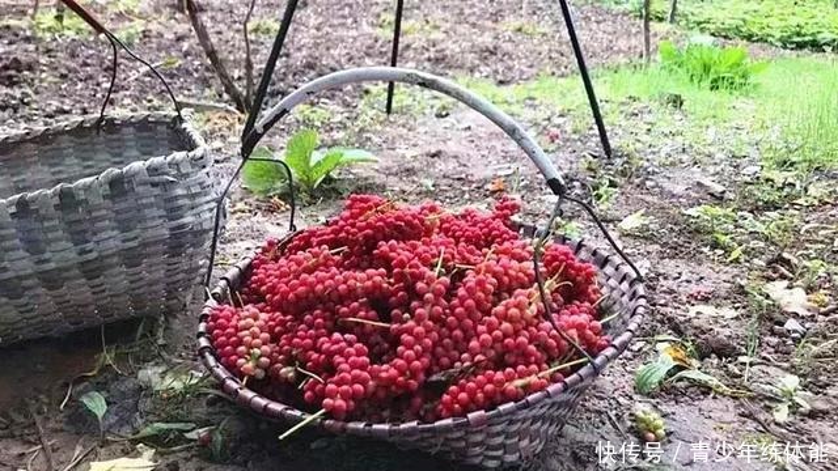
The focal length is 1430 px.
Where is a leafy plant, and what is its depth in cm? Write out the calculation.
Pixel: (300, 165)
Opposite edges: (242, 177), (368, 152)
Size in the image = √((368 - 242)² + (177 - 152)²) = 128 px
Real size ≈ 18.4 cm
Depth = focal length · real size / size in the image = 1430 · 18.4 / 128 = 205.6 cm
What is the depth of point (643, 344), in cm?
157.8
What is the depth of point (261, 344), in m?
1.320
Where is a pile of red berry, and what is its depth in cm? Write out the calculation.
Pixel: (407, 313)
Opposite edges: (207, 325), (596, 301)
Size in the image = √((596 - 207)² + (325 - 301)²) = 390 px
Real size ≈ 36.0 cm
Depth = focal length · real size / size in the image = 1430 · 36.0 / 390 = 132.0 cm
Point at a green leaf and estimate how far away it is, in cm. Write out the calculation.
Pixel: (337, 161)
Opposite edges: (312, 170), (371, 153)
Size in the image = √((371 - 312)² + (170 - 153)²) = 61 px
Real size ≈ 8.8 cm
Depth = focal length · real size / size in the image = 1430 · 8.8 / 61 = 206.3 cm
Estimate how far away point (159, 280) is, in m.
1.524
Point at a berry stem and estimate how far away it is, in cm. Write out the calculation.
Pixel: (547, 372)
Opposite edges: (512, 385), (587, 359)
Size in the image = √((587 - 512)² + (385 - 359)²) = 79 px
Real size ≈ 6.9 cm
Depth = focal length · real size / size in the image = 1430 · 6.9 / 79 = 124.9 cm
